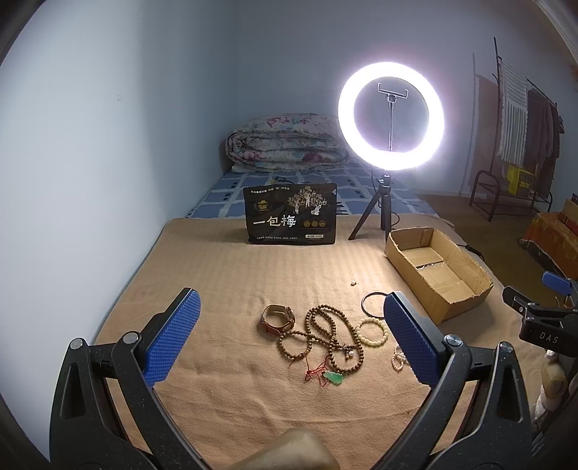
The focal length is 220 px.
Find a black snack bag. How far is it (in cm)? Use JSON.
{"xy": [281, 214], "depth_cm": 58.0}
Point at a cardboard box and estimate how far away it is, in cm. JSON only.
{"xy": [446, 280], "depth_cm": 42.7}
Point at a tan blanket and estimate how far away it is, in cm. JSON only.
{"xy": [229, 391], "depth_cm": 25.5}
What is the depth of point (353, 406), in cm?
22.8
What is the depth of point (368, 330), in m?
0.350
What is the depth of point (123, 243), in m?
0.444
